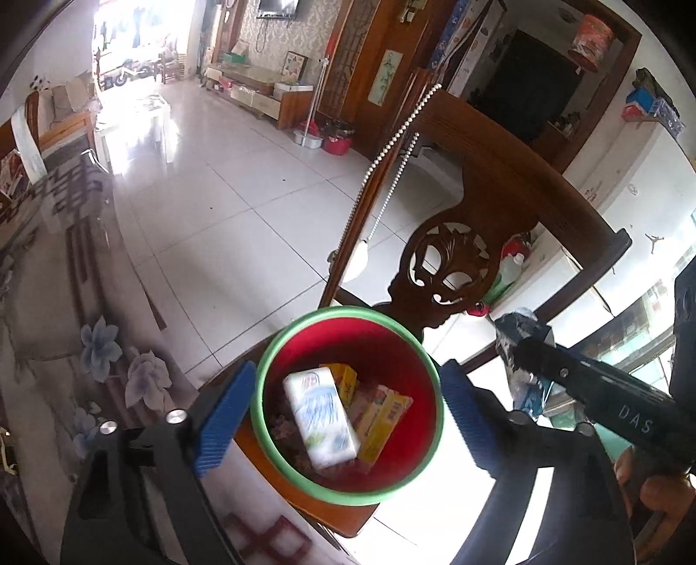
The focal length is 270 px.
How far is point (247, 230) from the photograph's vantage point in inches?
49.21

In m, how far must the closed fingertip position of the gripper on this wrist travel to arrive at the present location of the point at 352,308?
0.21

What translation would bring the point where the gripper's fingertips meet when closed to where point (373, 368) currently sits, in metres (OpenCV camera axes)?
(0.041, 0.087, 0.291)

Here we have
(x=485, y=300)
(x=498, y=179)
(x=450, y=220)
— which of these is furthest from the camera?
(x=485, y=300)

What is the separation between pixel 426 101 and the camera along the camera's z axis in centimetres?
29.8

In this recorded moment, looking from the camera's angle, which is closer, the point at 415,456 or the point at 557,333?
the point at 415,456

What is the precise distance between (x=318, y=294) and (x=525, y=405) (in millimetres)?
1068

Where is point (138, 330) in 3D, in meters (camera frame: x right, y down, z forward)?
(-0.194, 0.035, 0.189)

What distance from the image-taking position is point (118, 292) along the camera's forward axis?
19.7 centimetres

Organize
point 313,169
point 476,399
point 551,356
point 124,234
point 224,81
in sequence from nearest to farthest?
point 476,399 → point 551,356 → point 124,234 → point 313,169 → point 224,81

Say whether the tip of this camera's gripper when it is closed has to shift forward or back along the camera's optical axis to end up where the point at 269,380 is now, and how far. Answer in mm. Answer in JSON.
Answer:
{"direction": "forward", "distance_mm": 175}

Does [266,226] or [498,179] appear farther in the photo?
[266,226]

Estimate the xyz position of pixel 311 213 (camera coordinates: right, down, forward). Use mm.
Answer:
(-207, -447, 1443)

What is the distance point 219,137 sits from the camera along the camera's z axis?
171.5 centimetres

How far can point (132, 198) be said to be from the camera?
1.16 metres

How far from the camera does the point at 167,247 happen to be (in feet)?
3.48

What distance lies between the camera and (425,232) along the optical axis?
16.56 inches

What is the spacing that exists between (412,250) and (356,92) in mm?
1920

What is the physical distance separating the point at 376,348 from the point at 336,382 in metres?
0.08

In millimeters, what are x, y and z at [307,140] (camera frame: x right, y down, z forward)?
(-317, -1181, 1817)

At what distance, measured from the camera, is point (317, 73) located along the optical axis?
69.59 inches

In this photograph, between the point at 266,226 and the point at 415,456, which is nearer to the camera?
the point at 415,456

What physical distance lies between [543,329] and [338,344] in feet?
0.99

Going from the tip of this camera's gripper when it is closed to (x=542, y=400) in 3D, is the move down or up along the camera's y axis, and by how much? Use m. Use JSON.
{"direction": "down", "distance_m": 0.029}

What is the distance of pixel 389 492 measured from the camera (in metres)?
0.22

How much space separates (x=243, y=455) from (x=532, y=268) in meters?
1.45

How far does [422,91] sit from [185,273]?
111.8cm
